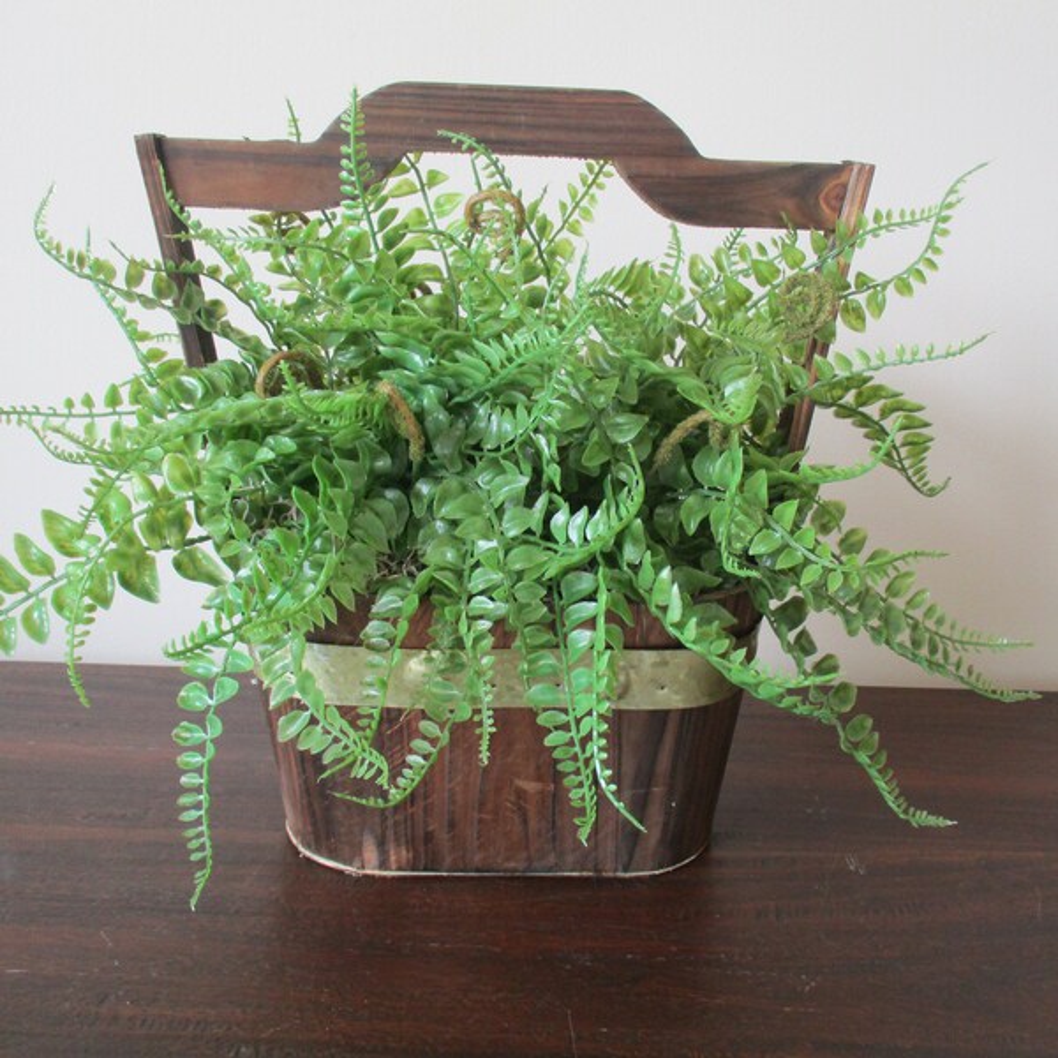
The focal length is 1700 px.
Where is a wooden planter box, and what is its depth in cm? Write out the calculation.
Position in the image: (529, 783)
Edge pixels: (286, 826), (727, 748)
Size in the image = √((727 - 286)² + (826 - 748)²) = 448 px
Actual size ≈ 18.8 cm
Distance = focal length · actual size / size in the image = 1700 · 18.8 / 448 = 71.3 cm
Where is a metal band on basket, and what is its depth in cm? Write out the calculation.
Position in the image: (633, 676)
Edge pixels: (305, 665), (732, 686)
Size in the image = √((732 - 305)² + (686 - 665)²) = 428 px
Actual size ≈ 17.1 cm
Distance = focal length · actual size / size in the image = 1700 · 17.1 / 428 = 67.9 cm
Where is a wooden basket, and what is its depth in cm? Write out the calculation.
Position in the image: (522, 766)
Edge pixels: (496, 89), (533, 866)
Size in the image = √((533 - 496)² + (866 - 89)²) = 778 px
Actual size ≈ 33.4 cm
Distance = focal length · actual size / size in the image = 1700 · 33.4 / 778 = 73.0 cm
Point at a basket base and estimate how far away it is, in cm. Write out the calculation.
Position in the image: (478, 873)
Edge pixels: (295, 849), (704, 852)
Size in the image = √((704 - 295)² + (852 - 849)²) = 409 px
Actual size ≈ 17.5 cm
Distance = focal length · actual size / size in the image = 1700 · 17.5 / 409 = 72.7 cm
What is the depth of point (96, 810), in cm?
78.2
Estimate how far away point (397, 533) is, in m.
0.66
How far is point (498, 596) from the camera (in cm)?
63.7
